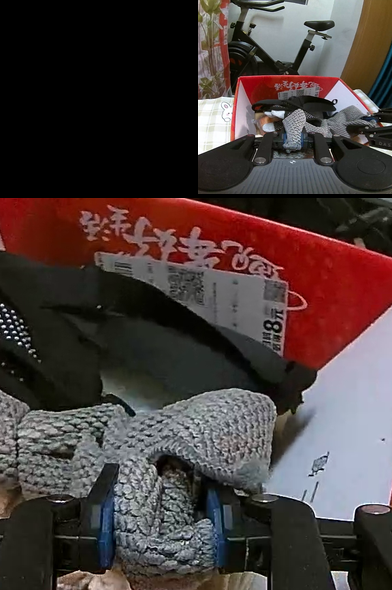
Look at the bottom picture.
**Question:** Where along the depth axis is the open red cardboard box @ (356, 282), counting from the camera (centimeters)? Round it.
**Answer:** About 26 centimeters

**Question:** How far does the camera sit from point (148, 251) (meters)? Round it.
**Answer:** About 0.30 meters

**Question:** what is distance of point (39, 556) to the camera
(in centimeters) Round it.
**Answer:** About 8 centimeters

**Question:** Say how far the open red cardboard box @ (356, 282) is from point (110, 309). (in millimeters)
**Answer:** About 133 millimeters

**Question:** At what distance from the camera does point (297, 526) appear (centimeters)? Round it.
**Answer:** About 9 centimeters

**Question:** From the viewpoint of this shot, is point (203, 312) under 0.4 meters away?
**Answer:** Yes

